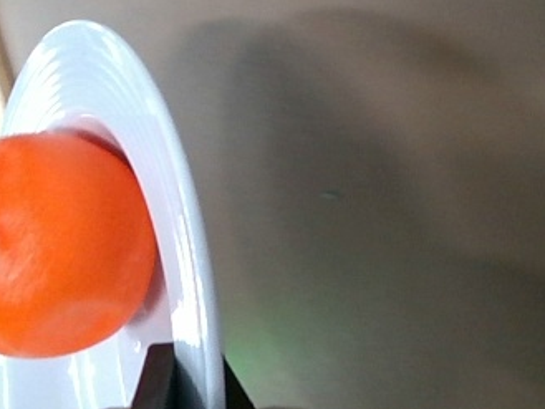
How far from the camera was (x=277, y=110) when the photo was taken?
9.84 inches

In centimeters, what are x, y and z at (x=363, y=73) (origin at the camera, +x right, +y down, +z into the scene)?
(2.9, -4.2, 20.2)

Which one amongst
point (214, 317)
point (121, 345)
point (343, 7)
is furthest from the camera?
point (121, 345)

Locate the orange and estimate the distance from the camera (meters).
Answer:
(43,244), 0.168 meters

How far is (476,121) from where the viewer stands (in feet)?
0.569

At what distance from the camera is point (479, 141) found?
175 millimetres

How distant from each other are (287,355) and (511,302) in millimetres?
154

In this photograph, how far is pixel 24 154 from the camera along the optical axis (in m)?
0.180

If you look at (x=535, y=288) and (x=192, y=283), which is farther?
(x=535, y=288)

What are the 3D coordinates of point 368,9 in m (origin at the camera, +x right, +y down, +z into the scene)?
(0.029, -0.059, 0.189)

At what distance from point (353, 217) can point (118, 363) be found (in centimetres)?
9.7

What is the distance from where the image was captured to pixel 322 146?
9.24 inches

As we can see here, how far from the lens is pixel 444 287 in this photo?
0.209 m

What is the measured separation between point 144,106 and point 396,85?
80 millimetres

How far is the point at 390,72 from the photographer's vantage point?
19.2 centimetres

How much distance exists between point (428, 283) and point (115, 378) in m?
0.112

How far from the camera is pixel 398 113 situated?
196 mm

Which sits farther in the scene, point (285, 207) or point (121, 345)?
point (285, 207)
